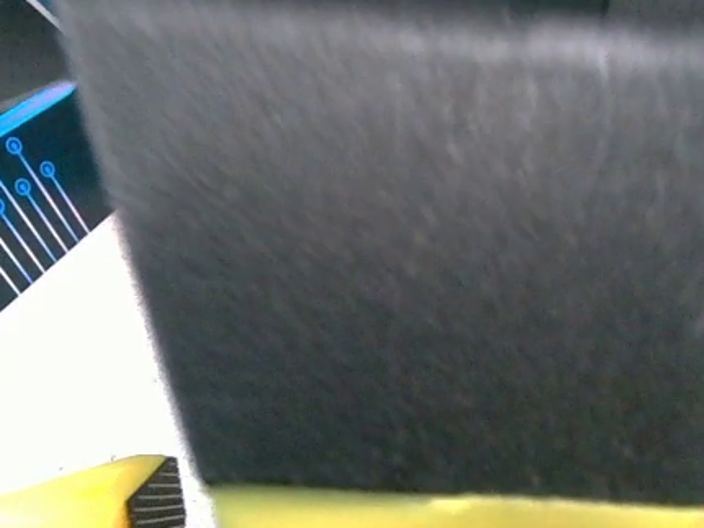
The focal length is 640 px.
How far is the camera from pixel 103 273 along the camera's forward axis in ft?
2.08

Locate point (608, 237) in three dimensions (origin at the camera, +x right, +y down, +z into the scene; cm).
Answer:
(1.5, -0.2, 3.7)

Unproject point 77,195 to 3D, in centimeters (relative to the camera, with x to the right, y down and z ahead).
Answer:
(-31.3, -7.8, 72.6)

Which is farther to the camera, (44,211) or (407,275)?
(44,211)

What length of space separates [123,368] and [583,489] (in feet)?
1.60

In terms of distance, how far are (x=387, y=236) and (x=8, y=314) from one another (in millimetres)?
684

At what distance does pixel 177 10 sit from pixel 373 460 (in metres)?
0.03

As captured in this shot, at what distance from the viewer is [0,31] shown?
9.0 cm

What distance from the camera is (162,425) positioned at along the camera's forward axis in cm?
41.6

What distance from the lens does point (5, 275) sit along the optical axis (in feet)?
2.12

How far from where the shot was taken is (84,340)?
0.54 meters

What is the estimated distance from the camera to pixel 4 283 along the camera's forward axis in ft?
2.12

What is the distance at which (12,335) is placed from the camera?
590 millimetres

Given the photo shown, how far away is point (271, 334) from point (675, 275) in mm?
25

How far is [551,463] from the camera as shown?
0.137 ft

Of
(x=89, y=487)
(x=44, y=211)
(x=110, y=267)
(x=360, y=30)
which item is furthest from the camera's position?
(x=44, y=211)

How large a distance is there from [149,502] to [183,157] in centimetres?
5.7

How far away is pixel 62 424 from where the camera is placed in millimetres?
453

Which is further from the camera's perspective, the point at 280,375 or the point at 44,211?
the point at 44,211

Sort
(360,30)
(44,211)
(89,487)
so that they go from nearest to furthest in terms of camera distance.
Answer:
(360,30), (89,487), (44,211)

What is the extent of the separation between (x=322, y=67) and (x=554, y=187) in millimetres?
15

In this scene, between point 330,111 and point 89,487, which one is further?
point 89,487

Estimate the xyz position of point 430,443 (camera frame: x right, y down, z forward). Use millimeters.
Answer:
(5, 12, 42)
